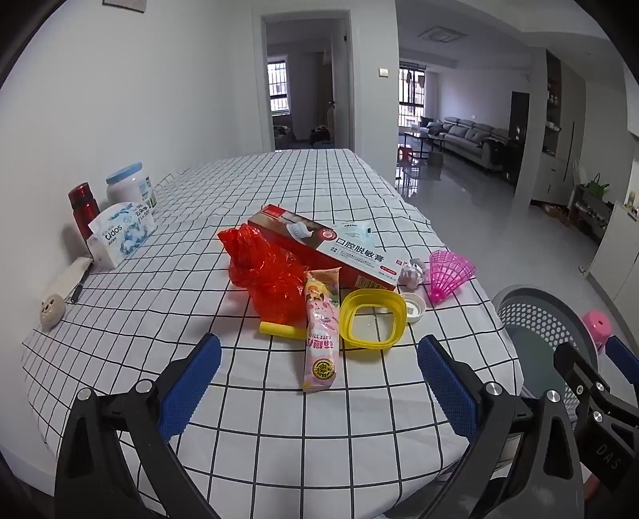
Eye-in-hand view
Input: With the camera at the origin and axes x right, y forward, z up, what are the coordinates of the white jar in m?
Output: (-0.526, 0.490, 0.226)
Input: In the camera's frame, with x right, y forward, z up, what is the (x, y, z) position of the pink snack wrapper in m?
Output: (0.003, 0.261, -0.017)
Input: Give the yellow lid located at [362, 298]'s coordinates in the camera frame, in m, with axes x right, y forward, z up.
Output: (0.051, 0.288, -0.037)
Input: Along the camera axes (x right, y forward, z up), how far is the tissue pack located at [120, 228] from the camera in each direction? Give signed values in m.
Output: (-0.429, 0.395, 0.084)
